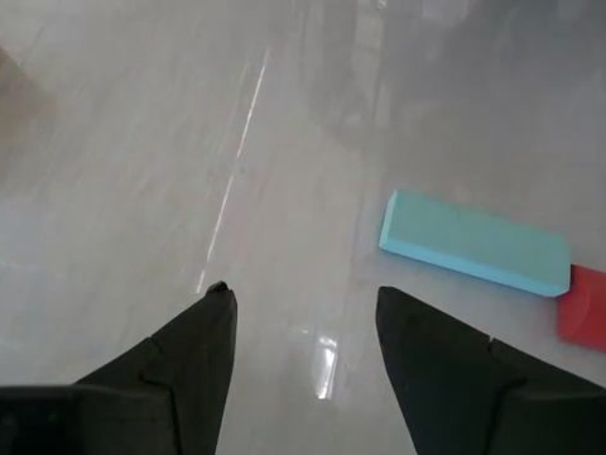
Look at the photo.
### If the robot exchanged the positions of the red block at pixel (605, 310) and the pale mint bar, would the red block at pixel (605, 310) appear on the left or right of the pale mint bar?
left

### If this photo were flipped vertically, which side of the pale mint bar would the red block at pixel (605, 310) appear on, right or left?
right

